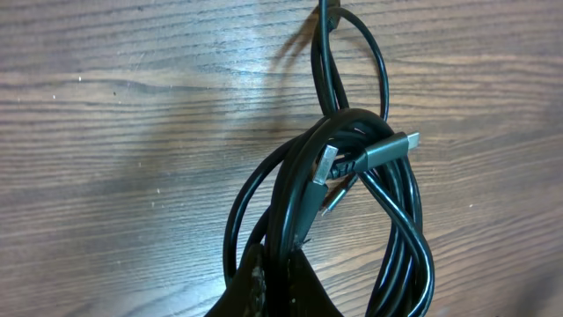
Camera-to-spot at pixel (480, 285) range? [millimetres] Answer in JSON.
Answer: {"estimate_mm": 310}
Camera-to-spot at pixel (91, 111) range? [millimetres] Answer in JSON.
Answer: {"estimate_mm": 186}
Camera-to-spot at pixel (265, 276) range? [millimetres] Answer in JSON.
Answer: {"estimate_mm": 85}
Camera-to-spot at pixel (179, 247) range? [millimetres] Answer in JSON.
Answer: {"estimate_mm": 220}
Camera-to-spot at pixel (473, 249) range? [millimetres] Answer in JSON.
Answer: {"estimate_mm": 296}
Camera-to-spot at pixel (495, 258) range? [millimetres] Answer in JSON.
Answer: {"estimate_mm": 306}
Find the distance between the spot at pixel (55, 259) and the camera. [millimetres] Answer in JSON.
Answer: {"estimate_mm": 200}
